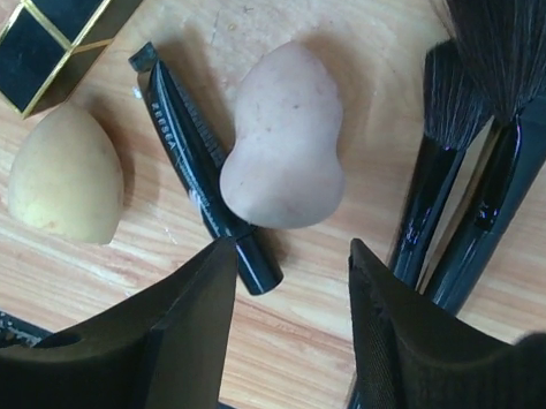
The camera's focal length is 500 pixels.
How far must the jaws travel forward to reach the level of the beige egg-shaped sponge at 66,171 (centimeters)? 3.3 cm.
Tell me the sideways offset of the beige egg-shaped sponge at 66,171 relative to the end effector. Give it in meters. Left 0.078 m.
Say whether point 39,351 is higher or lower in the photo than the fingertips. Lower.
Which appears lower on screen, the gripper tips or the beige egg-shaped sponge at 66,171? The gripper tips.
